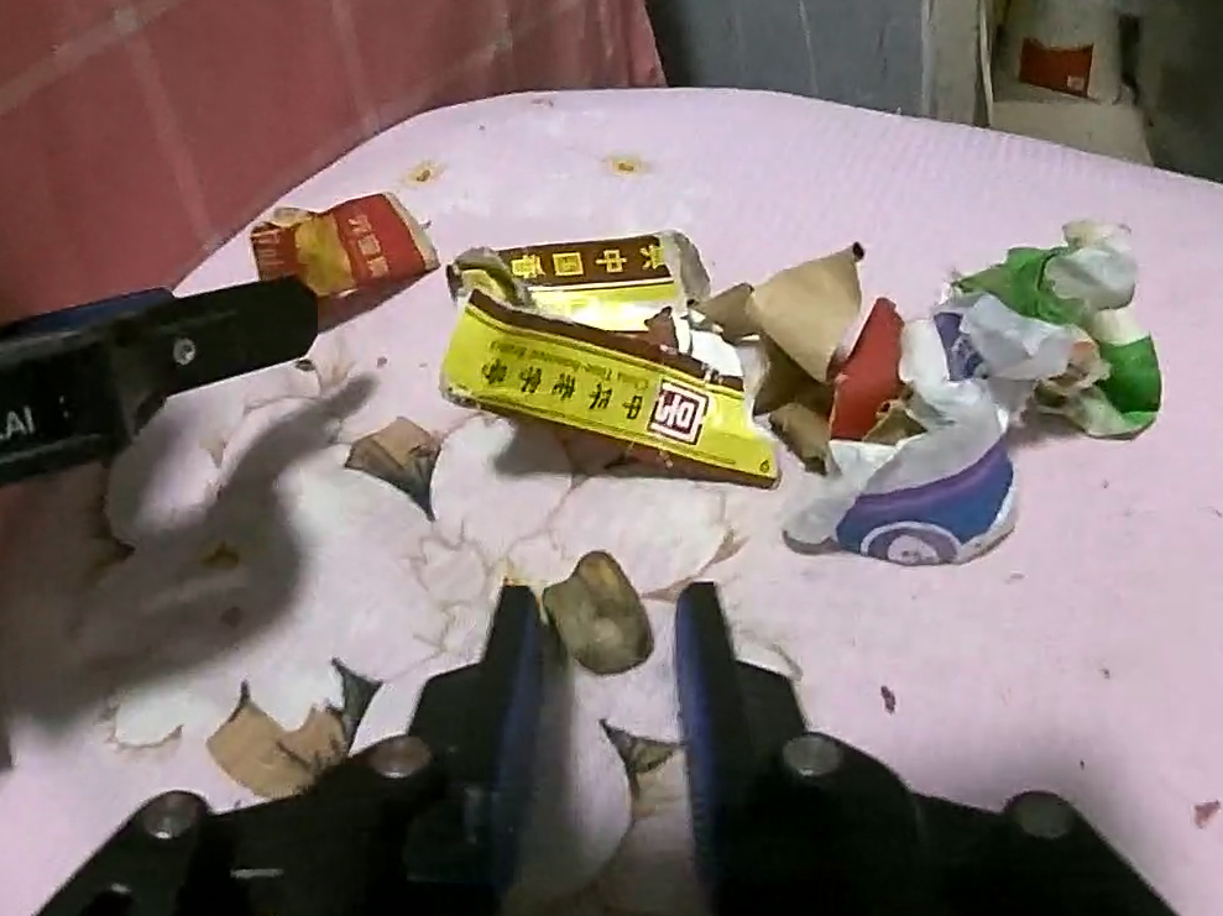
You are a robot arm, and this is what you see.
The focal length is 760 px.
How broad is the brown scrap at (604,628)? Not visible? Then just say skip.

Approximately 0.015 metres.

